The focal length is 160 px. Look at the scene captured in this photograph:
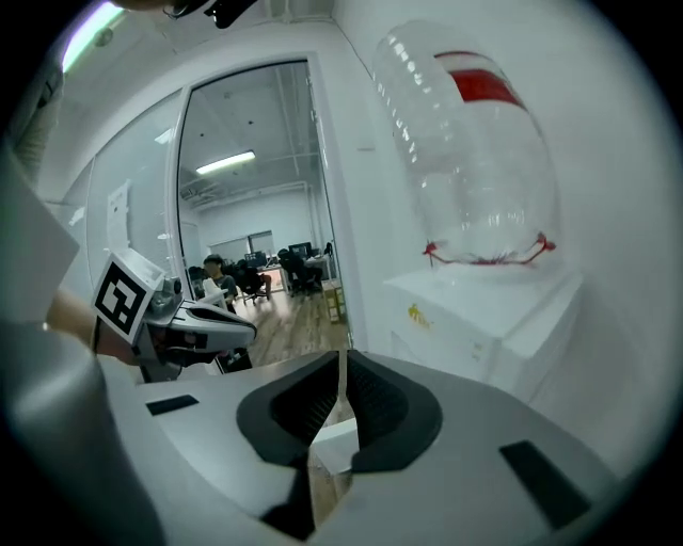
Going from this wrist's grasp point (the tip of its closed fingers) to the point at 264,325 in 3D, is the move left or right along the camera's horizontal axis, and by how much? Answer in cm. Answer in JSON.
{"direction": "left", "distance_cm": 116.6}

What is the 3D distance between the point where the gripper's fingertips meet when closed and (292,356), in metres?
1.600

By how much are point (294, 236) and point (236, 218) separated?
5.732 feet

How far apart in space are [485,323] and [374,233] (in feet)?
2.361

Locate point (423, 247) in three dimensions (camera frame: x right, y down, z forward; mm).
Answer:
(318, -99, 591)

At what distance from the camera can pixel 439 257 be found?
0.883 ft

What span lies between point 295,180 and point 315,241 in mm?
1719

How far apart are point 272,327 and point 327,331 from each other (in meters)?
0.868

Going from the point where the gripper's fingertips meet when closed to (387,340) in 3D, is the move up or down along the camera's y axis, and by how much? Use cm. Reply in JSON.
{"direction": "down", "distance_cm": 34.2}

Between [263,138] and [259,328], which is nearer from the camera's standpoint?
[259,328]

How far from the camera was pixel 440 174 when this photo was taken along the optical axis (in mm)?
203

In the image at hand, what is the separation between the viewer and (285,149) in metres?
2.936

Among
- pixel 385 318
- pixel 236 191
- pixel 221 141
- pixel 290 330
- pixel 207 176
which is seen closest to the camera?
pixel 385 318

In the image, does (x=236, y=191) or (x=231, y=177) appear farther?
(x=236, y=191)

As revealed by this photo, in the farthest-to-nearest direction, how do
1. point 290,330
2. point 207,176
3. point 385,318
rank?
point 207,176 > point 290,330 > point 385,318

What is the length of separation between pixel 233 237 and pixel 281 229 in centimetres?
142.5

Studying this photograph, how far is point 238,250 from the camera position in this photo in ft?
13.493

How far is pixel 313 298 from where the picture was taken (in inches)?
130.37

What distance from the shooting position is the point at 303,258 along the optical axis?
3976mm

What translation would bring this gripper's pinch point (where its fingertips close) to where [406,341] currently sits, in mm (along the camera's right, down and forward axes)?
(119, 67, 153)

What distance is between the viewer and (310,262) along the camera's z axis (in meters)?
3.821

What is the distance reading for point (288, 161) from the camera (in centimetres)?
323.6

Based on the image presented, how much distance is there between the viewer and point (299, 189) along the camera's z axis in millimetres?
4001

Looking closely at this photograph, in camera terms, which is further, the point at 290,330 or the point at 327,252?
the point at 327,252

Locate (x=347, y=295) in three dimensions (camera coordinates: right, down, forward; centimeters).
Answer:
(3.0, 12.1, 85.0)

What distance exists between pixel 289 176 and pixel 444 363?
4.622 metres

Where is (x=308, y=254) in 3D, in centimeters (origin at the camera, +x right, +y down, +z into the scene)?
(-83.8, -48.3, 409.8)
